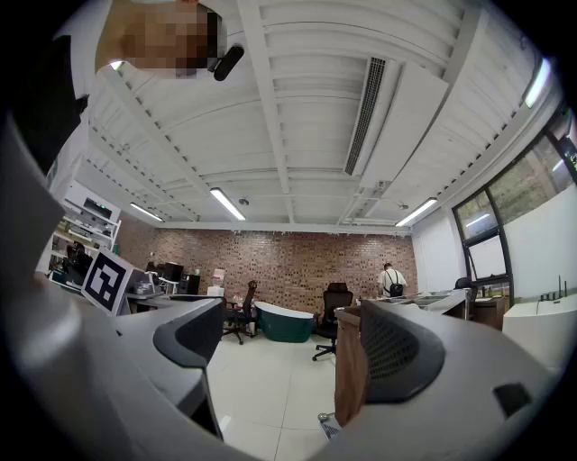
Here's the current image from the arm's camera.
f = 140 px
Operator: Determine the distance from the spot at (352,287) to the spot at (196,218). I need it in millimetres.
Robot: About 5082 millimetres.
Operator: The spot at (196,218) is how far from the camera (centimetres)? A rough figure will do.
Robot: About 404 centimetres.
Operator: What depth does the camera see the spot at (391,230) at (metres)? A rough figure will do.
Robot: About 3.23 metres.
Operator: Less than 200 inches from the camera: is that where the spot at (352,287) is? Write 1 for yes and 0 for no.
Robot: 1
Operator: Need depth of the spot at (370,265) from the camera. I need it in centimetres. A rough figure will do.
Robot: About 308 centimetres.
